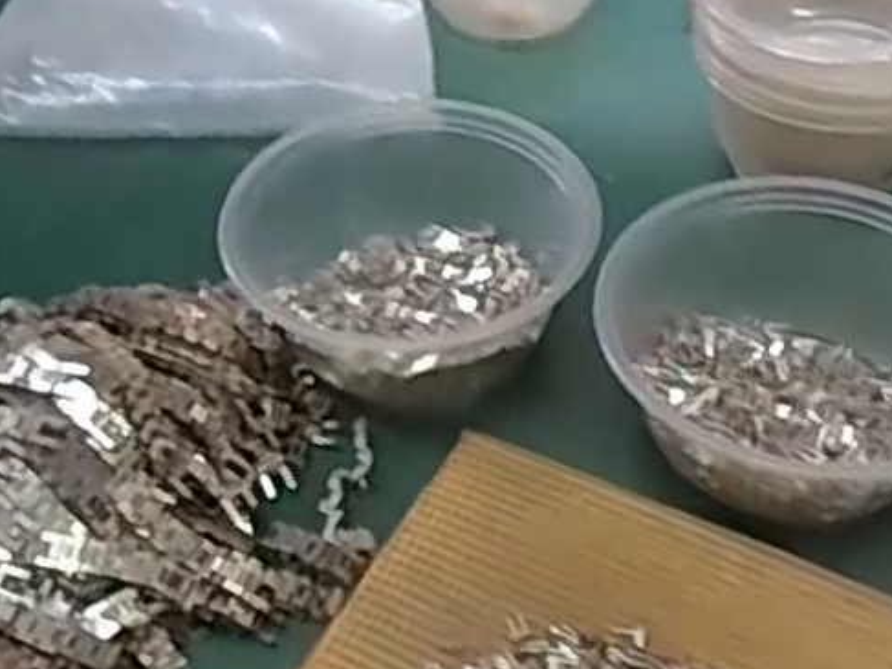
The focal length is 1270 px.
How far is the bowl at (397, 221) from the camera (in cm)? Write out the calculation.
Opposite edges: (216, 247), (598, 247)
Physical span ~ 14.9 cm
Apparent span = 598 - 216 = 382 px
Distance from the camera = focal length * physical span / apparent span = 1270 * 14.9 / 382 = 49.5 cm
